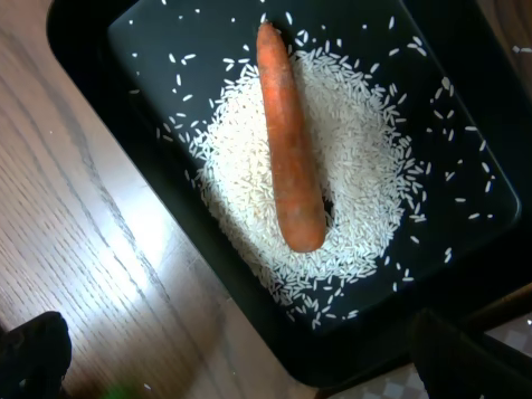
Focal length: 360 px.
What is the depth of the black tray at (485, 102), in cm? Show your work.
Physical size ≈ 19.1 cm
Opposite edges: (169, 212), (490, 28)
Apparent size = √((490 - 169)² + (212 - 28)²) = 370 px
Distance from the camera = focal length × physical size / apparent size = 360 × 19.1 / 370 = 18.6 cm
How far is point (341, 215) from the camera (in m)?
0.234
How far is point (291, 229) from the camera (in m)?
0.215
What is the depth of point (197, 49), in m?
0.222
